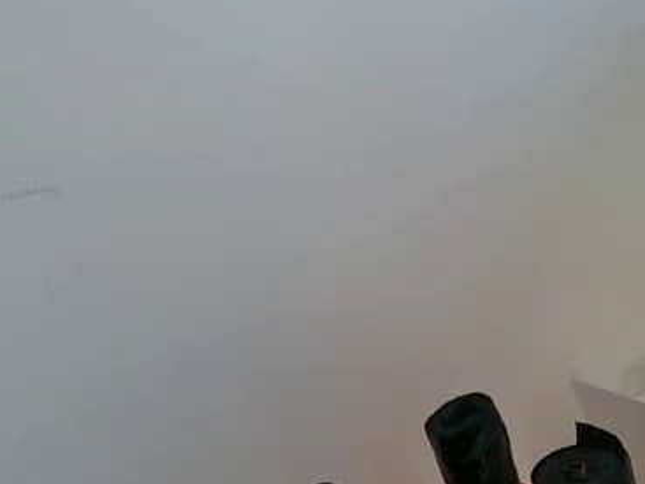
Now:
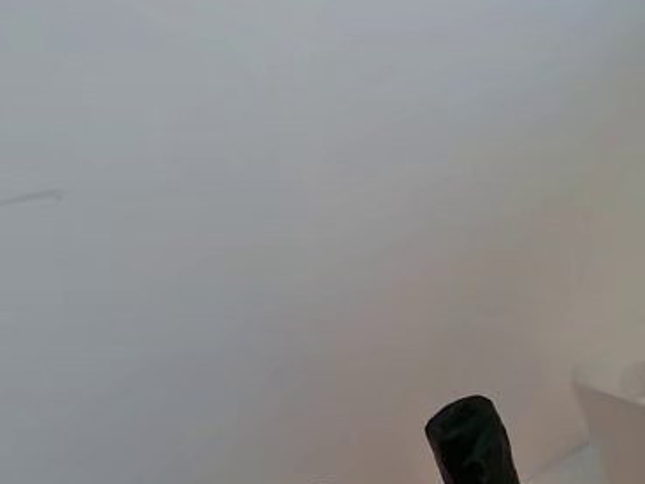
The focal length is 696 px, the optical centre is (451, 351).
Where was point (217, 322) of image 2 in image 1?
[215, 319]
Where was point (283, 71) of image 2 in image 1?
[283, 66]
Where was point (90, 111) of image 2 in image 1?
[88, 106]
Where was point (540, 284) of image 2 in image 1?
[540, 281]
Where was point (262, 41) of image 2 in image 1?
[262, 36]
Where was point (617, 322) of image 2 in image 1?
[618, 320]
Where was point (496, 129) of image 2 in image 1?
[496, 125]
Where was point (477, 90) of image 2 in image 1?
[477, 86]
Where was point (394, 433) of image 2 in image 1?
[394, 431]
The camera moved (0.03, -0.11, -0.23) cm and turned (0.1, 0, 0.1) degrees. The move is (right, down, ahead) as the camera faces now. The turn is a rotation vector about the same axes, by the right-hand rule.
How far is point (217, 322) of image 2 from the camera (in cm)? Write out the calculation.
Same point in image 1: (215, 319)
Lens distortion: small
Without the rotation = (215, 319) rotated by (-0.1, 0, -0.1) degrees = (215, 321)
Shift in x = 215 - 217 = -2 px, too small to triangulate
Estimated depth ~ 47.5 cm
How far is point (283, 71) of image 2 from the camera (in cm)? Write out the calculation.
Same point in image 1: (283, 66)
Lens distortion: small
Without the rotation = (283, 66) rotated by (-0.1, 0, -0.1) degrees = (283, 68)
Shift in y = 68 - 71 = -3 px, too small to triangulate
Estimated depth ~ 46.8 cm
